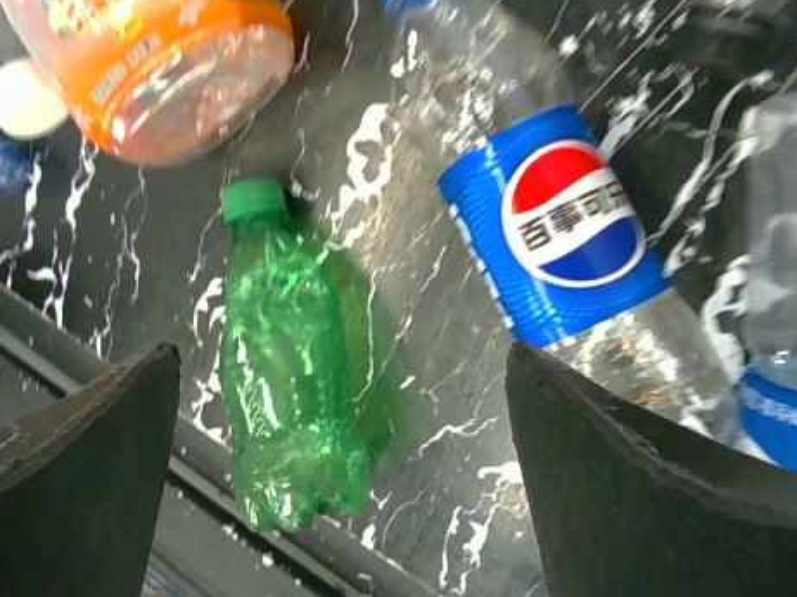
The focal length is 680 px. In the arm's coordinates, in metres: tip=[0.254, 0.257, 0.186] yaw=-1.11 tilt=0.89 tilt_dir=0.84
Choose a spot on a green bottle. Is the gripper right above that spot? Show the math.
Green bottle: pixel (301, 455)
Spot straight below the gripper: (506, 294)
Offset right in the image ≈ -0.075 m
Offset up in the image ≈ -0.068 m
Image right, in the arm's axes = (cos(yaw), sin(yaw)) = (cos(-1.11), sin(-1.11)) = (0.445, -0.896)
Image up, in the arm's axes = (-sin(yaw), cos(yaw)) = (0.896, 0.445)
Move = offset right × image right + offset up × image up = -0.075 × (0.445, -0.896) + (-0.068) × (0.896, 0.445) = (-0.094, 0.037) m
New position = tip + move = (0.254, 0.257) + (-0.094, 0.037) = (0.160, 0.294) m
Length of the move = √((-0.094)² + 0.037²) = 0.101 m
Lined up (within 0.02 m)? 0.101 ≥ 0.02, so no
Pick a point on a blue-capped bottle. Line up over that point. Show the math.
Blue-capped bottle: pixel (543, 213)
Spot straight below the gripper: (506, 294)
Offset right in the image ≈ 0.025 m
Offset up in the image ≈ 0.035 m
Image right, in the arm's axes = (cos(yaw), sin(yaw)) = (cos(-1.11), sin(-1.11)) = (0.445, -0.896)
Image up, in the arm's axes = (-sin(yaw), cos(yaw)) = (0.896, 0.445)
Move = offset right × image right + offset up × image up = 0.025 × (0.445, -0.896) + 0.035 × (0.896, 0.445) = (0.042, -0.007) m
New position = tip + move = (0.254, 0.257) + (0.042, -0.007) = (0.296, 0.250) m
Length of the move = √(0.042² + (-0.007)²) = 0.043 m
Lined up before the move (within 0.02 m)? 0.043 ≥ 0.02, so no
